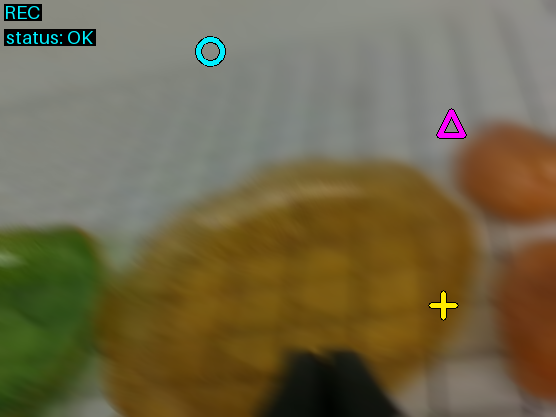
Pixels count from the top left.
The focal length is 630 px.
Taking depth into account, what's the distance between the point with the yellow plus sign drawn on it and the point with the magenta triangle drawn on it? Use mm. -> approx. 221 millimetres
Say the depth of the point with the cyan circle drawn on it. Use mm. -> approx. 787 millimetres
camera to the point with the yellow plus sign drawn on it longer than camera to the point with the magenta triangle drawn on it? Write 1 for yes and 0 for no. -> 0
